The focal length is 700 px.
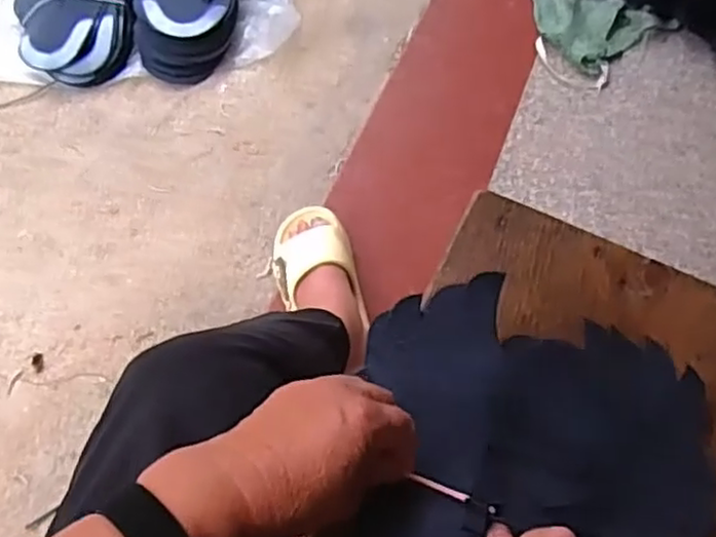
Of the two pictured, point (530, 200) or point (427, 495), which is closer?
point (427, 495)

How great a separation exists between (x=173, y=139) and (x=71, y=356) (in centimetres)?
38.7

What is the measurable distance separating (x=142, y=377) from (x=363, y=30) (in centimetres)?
92.8

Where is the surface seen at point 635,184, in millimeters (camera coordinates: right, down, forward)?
(437, -134, 1107)

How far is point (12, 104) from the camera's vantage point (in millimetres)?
1150

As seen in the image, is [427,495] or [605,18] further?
[605,18]

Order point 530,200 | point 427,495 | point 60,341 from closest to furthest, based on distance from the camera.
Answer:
point 427,495 → point 60,341 → point 530,200

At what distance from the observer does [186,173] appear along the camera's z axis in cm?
108.3

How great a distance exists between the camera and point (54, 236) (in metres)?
1.023

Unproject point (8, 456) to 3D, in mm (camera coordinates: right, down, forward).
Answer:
(-429, 230, 858)

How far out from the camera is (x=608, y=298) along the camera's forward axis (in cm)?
50.9

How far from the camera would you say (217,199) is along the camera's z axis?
105.5cm

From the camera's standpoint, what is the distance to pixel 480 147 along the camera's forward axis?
43.98 inches

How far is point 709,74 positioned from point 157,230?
38.78 inches

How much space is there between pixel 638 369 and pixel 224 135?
2.668ft

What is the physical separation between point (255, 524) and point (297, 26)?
103.1cm

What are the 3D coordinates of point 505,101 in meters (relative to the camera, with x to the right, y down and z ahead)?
(0.248, -0.282, 1.167)

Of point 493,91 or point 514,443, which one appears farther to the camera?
point 493,91

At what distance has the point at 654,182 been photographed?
1115 millimetres

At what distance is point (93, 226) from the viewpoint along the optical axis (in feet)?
3.391

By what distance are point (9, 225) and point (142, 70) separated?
34.8cm

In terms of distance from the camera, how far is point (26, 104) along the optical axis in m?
1.151

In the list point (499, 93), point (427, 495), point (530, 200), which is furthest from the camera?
point (499, 93)
